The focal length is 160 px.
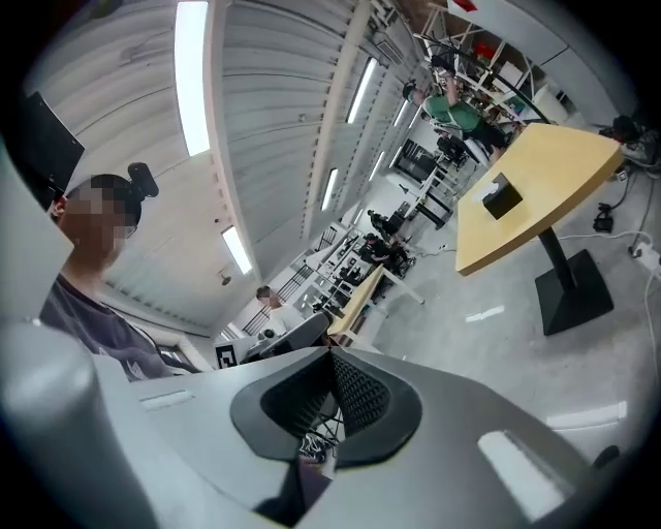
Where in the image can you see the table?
(548, 170)

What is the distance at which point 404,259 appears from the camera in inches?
133.45

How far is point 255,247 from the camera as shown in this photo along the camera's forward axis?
3.165 metres

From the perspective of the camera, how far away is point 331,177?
3164 millimetres

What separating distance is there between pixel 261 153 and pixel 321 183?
73.99 inches

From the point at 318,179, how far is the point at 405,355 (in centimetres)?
358.5

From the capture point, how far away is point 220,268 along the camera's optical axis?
2564 mm

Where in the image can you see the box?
(504, 195)

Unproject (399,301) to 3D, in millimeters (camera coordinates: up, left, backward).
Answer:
(-597, -1260, -2685)

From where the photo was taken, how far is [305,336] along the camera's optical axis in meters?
0.186

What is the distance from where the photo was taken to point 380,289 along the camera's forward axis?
3967mm

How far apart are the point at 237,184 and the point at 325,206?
2486 mm

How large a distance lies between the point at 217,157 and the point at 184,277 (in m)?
1.807

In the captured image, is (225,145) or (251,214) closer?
(225,145)

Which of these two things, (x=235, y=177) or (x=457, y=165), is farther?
(x=457, y=165)

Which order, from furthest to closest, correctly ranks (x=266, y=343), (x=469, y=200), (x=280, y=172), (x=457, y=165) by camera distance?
(x=457, y=165) > (x=280, y=172) > (x=469, y=200) > (x=266, y=343)

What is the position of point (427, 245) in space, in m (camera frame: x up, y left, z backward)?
(0.502, -2.102, -3.056)

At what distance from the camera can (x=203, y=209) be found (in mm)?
1602

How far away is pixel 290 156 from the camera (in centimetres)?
226.5
